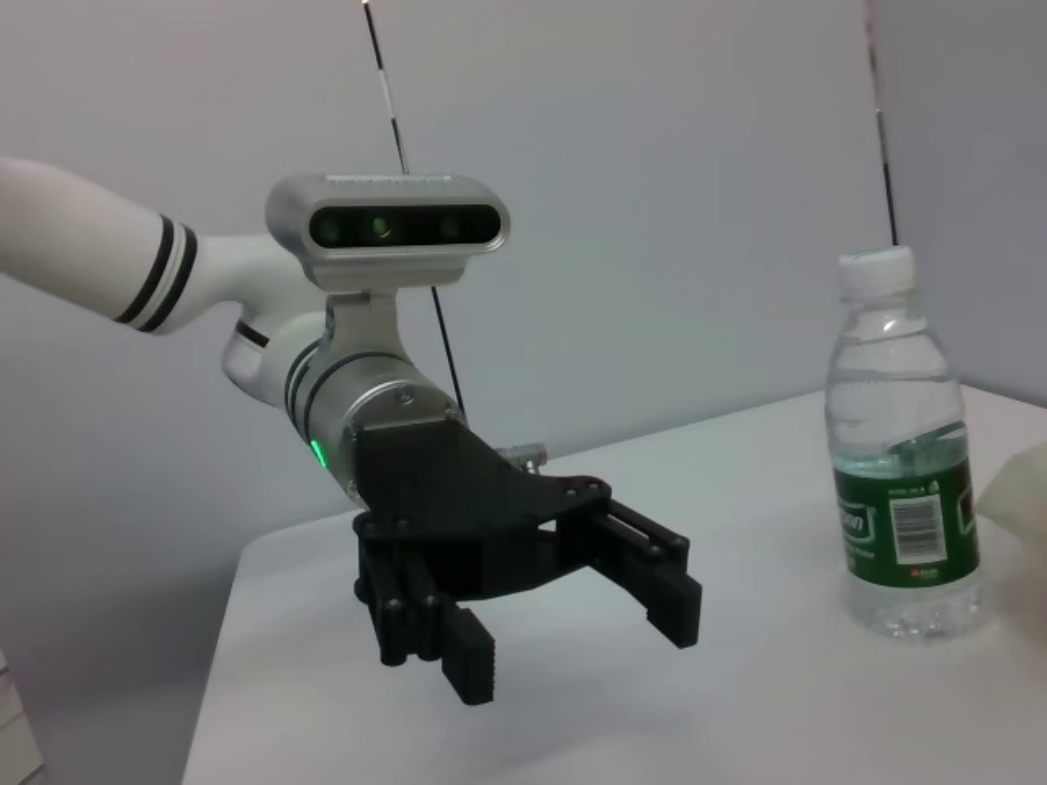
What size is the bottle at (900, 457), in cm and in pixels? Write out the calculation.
Physical size ≈ 17.9 cm
Endpoints: (872, 252), (925, 638)
Size in the image = √((925 − 872)² + (638 − 252)²) = 390 px
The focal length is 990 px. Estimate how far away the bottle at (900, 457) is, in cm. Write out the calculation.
Depth = focal length × physical size / size in the image = 990 × 17.9 / 390 = 45.4 cm
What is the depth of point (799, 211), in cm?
85.9
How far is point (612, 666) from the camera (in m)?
0.496
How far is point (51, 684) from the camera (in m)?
0.820
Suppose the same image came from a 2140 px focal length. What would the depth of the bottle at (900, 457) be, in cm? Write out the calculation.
Depth = focal length × physical size / size in the image = 2140 × 17.9 / 390 = 98.2 cm
